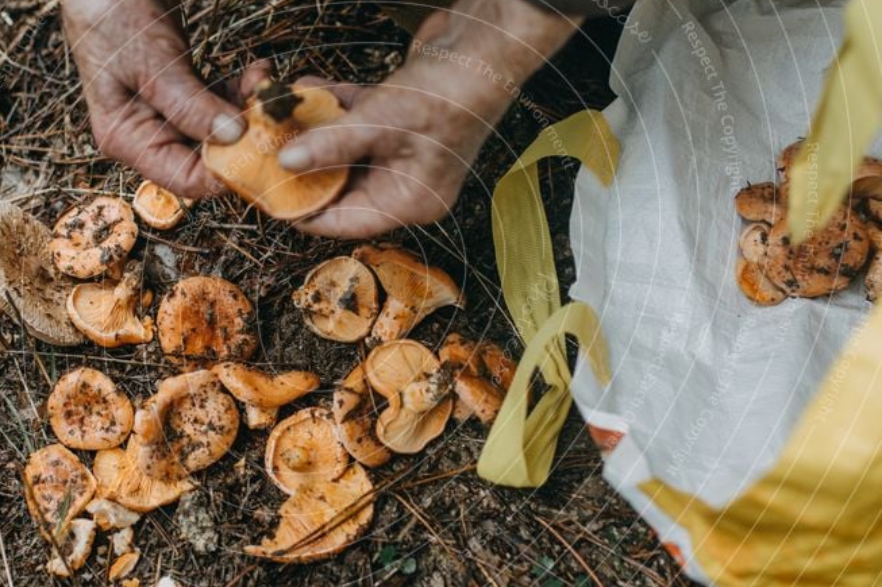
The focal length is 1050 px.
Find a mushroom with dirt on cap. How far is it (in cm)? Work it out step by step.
Position in the image: (405, 290)
Edge pixels: (373, 244), (423, 319)
Span in the image = sqrt((423 - 373)**2 + (319 - 244)**2) = 90 px
True span ~ 5.0 cm
Distance from the camera = focal length * true span / span in the image = 1050 * 5.0 / 90 = 58.3 cm
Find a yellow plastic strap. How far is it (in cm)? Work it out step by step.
Position in the image: (542, 302)
Edge pixels: (523, 486), (561, 122)
Span in the image = sqrt((561 - 523)**2 + (486 - 122)**2) = 366 px
True span ~ 20.8 cm
Distance from the camera = focal length * true span / span in the image = 1050 * 20.8 / 366 = 59.7 cm
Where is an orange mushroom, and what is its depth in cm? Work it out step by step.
Position in the image: (265, 147)
Edge pixels: (266, 212), (295, 84)
Span in the image = sqrt((295 - 266)**2 + (212 - 84)**2) = 131 px
True span ~ 6.6 cm
Distance from the camera = focal length * true span / span in the image = 1050 * 6.6 / 131 = 52.9 cm
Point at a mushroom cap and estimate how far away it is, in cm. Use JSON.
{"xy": [22, 270], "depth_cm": 59.1}
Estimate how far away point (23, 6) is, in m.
0.676
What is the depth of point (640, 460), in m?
0.562
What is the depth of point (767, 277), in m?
0.590
